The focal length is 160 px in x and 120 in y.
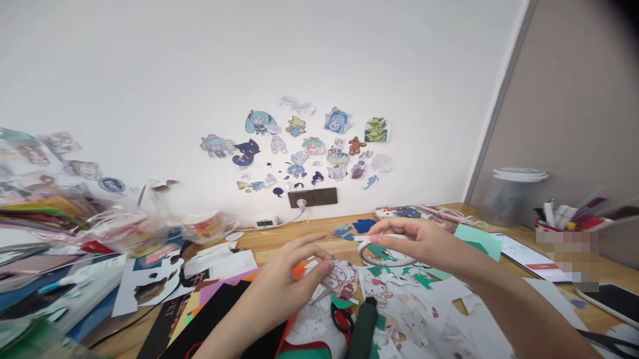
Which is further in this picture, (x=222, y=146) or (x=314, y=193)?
(x=314, y=193)

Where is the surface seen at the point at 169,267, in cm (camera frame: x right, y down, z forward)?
(-36.6, 28.7, 38.6)

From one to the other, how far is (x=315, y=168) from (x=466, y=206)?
2.156ft

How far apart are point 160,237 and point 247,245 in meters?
0.244

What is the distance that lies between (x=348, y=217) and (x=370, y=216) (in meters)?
0.083

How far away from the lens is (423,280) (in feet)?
1.075

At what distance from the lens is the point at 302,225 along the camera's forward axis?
0.576m

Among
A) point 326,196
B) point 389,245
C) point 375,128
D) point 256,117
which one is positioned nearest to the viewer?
point 389,245

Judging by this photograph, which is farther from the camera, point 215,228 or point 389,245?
point 215,228

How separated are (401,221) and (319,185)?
368 mm

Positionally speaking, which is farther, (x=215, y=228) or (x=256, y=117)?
(x=215, y=228)

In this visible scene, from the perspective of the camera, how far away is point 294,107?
0.436 metres

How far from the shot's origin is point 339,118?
1.521 feet

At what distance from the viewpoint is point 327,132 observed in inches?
18.81

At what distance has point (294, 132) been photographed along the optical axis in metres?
0.464

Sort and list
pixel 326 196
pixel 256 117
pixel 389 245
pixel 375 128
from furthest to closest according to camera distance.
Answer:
1. pixel 326 196
2. pixel 375 128
3. pixel 256 117
4. pixel 389 245

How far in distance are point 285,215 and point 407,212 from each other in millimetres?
428

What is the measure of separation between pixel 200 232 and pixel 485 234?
2.604ft

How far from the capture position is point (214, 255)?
0.421 metres

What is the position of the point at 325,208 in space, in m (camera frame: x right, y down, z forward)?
(0.025, 0.148, 0.601)

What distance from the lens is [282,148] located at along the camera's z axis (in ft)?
1.586

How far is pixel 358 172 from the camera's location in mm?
545

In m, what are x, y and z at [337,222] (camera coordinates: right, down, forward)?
(0.068, 0.208, 0.580)
